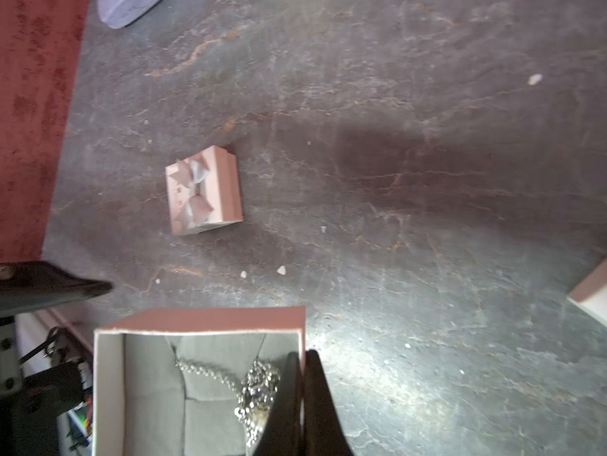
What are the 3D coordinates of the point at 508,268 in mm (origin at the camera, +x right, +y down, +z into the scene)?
(143, 26, 183)

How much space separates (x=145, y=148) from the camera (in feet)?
1.172

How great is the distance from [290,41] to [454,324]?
0.285 metres

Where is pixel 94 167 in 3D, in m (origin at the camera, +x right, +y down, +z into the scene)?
(-0.347, -0.094, 0.413)

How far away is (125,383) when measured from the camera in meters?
0.104

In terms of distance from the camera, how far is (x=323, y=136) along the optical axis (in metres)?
0.244

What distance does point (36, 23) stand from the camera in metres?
0.442

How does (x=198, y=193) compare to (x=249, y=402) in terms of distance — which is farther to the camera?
(x=198, y=193)

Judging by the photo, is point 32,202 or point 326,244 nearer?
point 326,244

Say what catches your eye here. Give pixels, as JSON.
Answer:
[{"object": "silver necklace", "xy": [255, 389]}]

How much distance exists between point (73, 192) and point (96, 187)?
7.6cm

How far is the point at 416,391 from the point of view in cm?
20.6

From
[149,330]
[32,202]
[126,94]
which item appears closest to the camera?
[149,330]

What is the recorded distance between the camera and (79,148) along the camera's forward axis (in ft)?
1.429

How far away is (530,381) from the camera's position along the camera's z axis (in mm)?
177

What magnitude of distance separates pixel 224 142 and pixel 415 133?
0.204m

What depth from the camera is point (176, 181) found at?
0.276 metres

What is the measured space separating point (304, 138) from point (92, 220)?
389 mm
